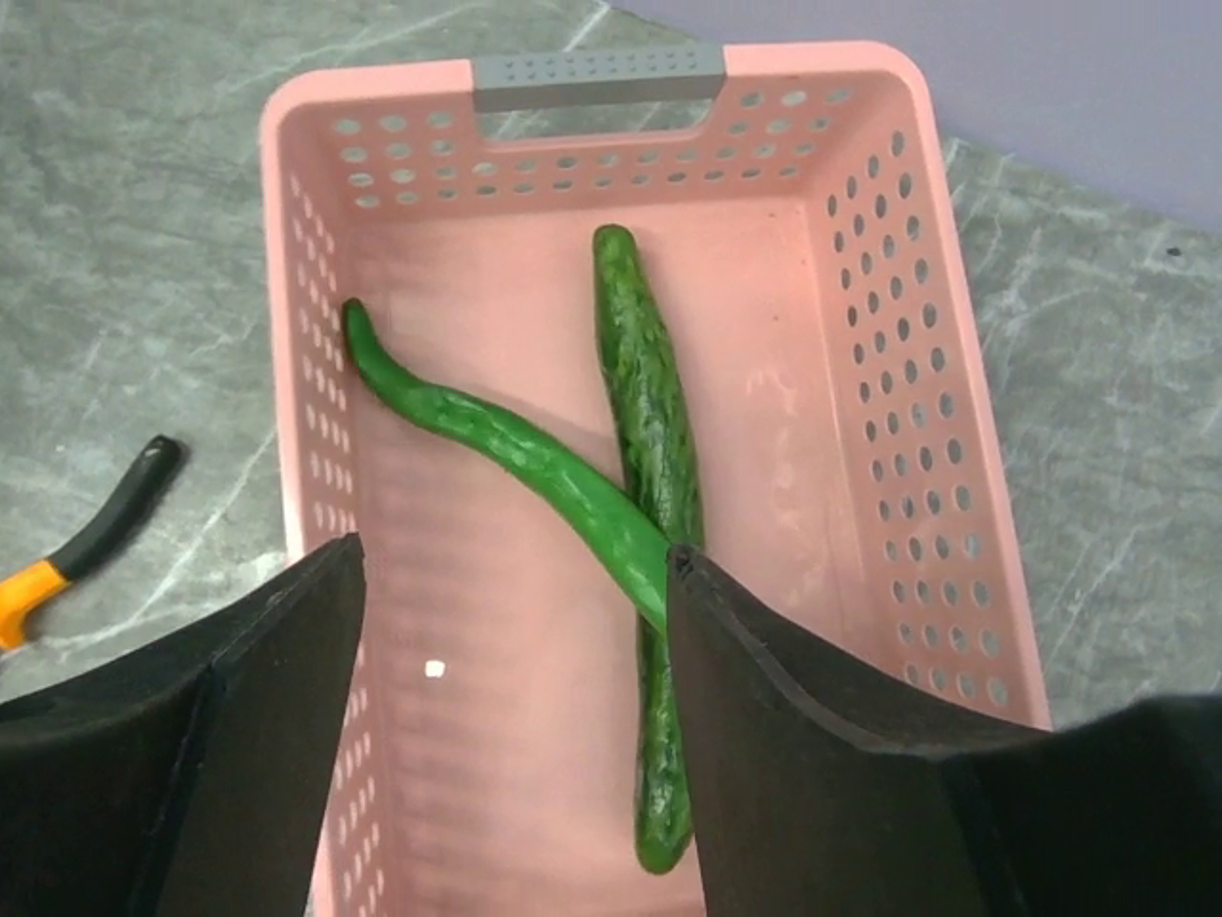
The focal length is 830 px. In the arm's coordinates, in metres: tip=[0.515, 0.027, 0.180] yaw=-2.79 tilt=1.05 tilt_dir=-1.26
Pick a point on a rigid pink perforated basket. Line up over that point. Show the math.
Rigid pink perforated basket: pixel (781, 201)
Where the gripper would land: (500, 583)
Gap right in the picture ≈ 0.114 m
Gap up in the picture ≈ 0.153 m
Picture right, in the arm's axes = (cos(yaw), sin(yaw)) = (cos(-2.79), sin(-2.79)) = (-0.939, -0.344)
Picture up, in the arm's axes = (-sin(yaw), cos(yaw)) = (0.344, -0.939)
Move = gap right × picture right + gap up × picture up = 0.114 × (-0.939, -0.344) + 0.153 × (0.344, -0.939) = (-0.054, -0.183) m
Target = tip + move = (0.515, 0.027) + (-0.054, -0.183) = (0.461, -0.156) m
Length of the move = √((-0.054)² + (-0.183)²) = 0.191 m
Lined up already (within 0.02 m)? 0.191 ≥ 0.02, so no
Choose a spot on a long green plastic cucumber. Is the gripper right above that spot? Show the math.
Long green plastic cucumber: pixel (631, 329)
Where the gripper would land: (500, 583)
Gap right in the picture ≈ 0.047 m
Gap up in the picture ≈ 0.090 m
Picture right, in the arm's axes = (cos(yaw), sin(yaw)) = (cos(-2.79), sin(-2.79)) = (-0.939, -0.344)
Picture up, in the arm's axes = (-sin(yaw), cos(yaw)) = (0.344, -0.939)
Move = gap right × picture right + gap up × picture up = 0.047 × (-0.939, -0.344) + 0.090 × (0.344, -0.939) = (-0.013, -0.101) m
Target = tip + move = (0.515, 0.027) + (-0.013, -0.101) = (0.502, -0.074) m
Length of the move = √((-0.013)² + (-0.101)²) = 0.102 m
Lined up (within 0.02 m)? 0.102 ≥ 0.02, so no
